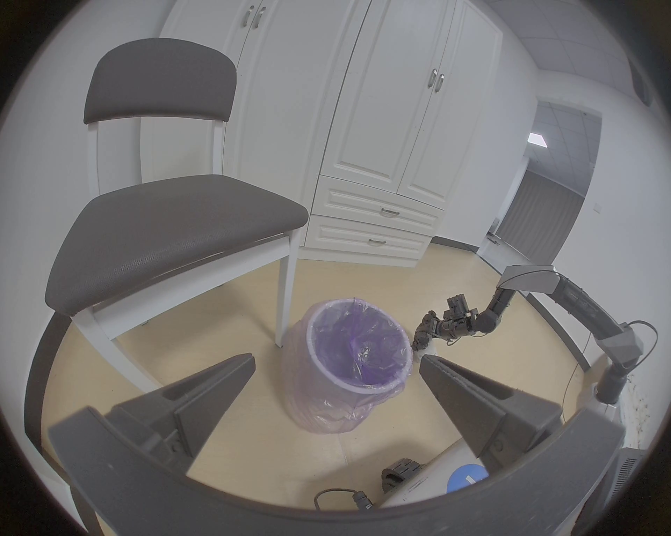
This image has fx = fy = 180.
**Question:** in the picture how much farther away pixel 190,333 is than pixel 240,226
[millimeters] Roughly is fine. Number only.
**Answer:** 259

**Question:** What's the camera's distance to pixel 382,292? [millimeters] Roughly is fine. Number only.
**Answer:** 907

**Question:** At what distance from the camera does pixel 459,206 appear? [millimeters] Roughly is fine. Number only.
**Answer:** 1662

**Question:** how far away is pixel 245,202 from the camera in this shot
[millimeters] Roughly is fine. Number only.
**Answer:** 269

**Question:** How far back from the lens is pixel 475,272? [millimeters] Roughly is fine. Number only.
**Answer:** 1569

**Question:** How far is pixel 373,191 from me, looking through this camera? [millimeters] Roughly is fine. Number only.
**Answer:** 810

